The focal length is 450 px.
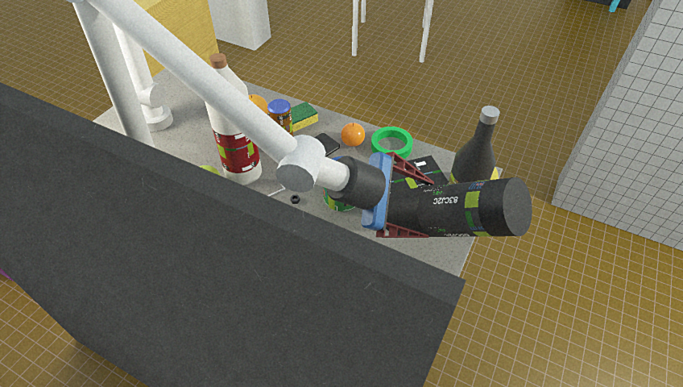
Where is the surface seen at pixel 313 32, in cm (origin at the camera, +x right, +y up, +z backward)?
(-16.8, 96.9, -273.5)

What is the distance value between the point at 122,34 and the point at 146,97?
160 mm

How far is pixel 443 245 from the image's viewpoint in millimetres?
955

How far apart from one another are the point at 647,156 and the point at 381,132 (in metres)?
0.998

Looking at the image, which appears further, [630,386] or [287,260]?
[630,386]

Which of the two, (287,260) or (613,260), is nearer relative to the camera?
(287,260)

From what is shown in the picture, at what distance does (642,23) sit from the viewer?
1.388 meters

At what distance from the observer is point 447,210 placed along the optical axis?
0.715 m

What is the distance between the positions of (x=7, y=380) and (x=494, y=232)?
4.985 ft

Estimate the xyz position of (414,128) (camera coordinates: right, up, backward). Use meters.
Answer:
(0.347, 0.309, -2.162)

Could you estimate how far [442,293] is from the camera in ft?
0.898

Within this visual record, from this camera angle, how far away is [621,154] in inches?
61.46

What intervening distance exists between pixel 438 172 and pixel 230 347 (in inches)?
25.92

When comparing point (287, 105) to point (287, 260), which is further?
point (287, 105)

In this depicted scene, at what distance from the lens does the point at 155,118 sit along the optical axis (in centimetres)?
116.8

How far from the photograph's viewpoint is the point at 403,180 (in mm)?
1054

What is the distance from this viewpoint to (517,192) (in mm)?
676
